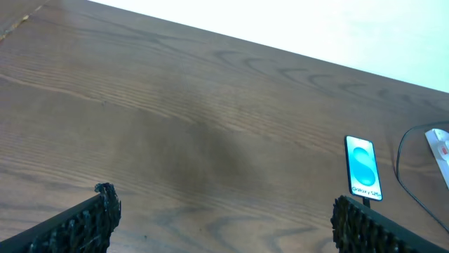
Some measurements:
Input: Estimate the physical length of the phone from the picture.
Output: 15.0 centimeters
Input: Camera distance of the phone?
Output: 52.9 centimeters
